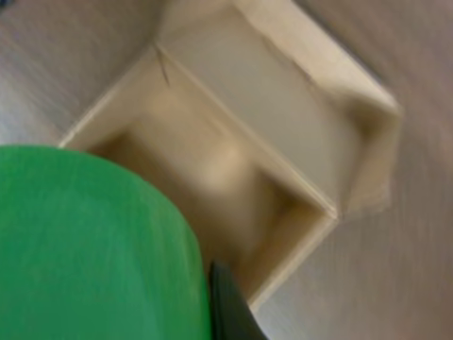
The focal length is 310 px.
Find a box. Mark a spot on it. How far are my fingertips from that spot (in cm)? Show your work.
Where the fingertips would meet: at (196, 281), depth: about 9.5 cm
Box: at (247, 117), depth: about 25.4 cm
Ahead = object depth - fingertip depth = 25.4 - 9.5 = 15.9 cm
Right of the fingertips: about 4.2 cm
Down from the fingertips: about -7.7 cm
Distance = sqrt(ahead^2 + right^2 + down^2) = sqrt(15.9^2 + 4.2^2 + (-7.7)^2) = 18.2 cm
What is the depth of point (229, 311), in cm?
6.5
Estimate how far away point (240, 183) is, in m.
0.33
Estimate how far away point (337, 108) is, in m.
0.32
